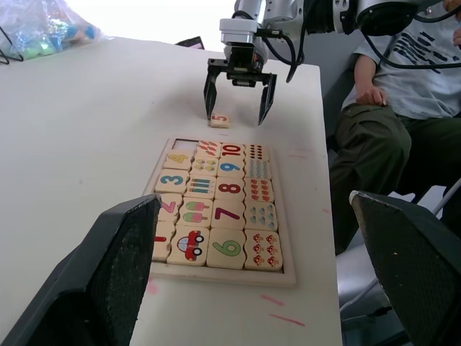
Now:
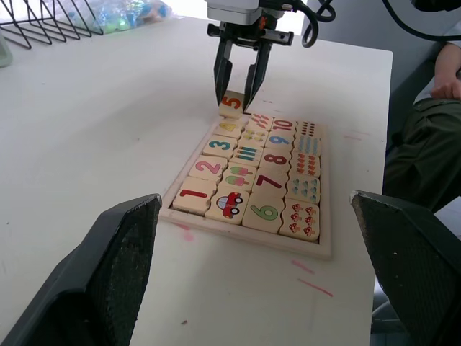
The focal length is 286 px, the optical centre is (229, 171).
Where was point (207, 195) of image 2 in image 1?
[166, 238]
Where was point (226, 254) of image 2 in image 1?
[195, 302]
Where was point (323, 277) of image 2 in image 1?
[293, 307]
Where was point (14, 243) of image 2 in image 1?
out of view
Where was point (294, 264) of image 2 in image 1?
[264, 298]
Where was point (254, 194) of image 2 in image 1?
[214, 230]
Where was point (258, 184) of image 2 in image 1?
[217, 217]
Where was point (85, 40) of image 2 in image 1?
[2, 68]
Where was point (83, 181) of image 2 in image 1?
[21, 242]
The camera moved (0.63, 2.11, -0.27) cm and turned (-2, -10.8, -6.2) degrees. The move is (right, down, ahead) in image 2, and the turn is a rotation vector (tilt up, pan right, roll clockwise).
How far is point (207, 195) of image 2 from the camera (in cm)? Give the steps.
Match in image 1: (166, 238)
Lens distortion: small
With the camera's turn undone = (166, 238) rotated by (2, 10.8, 6.2) degrees = (215, 222)
Disparity in y = 222 - 195 = 27 px
Pixels from centre = 222 - 171 = 51 px
Depth = (focal length × move down - pixels from centre × move ahead) / disparity = (286 × 2.11 - 51 × (-0.27)) / 27 = (603.46 - (-13.77)) / 27 = 617.23 / 27 = 22.9 cm
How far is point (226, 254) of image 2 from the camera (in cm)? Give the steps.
Match in image 1: (195, 302)
Lens distortion: small
With the camera's turn undone = (195, 302) rotated by (2, 10.8, 6.2) degrees = (236, 288)
Disparity in y = 288 - 254 = 34 px
Pixels from centre = 288 - 171 = 117 px
Depth = (focal length × move down - pixels from centre × move ahead) / disparity = (286 × 2.11 - 117 × (-0.27)) / 34 = (603.46 - (-31.59)) / 34 = 635.05 / 34 = 18.7 cm
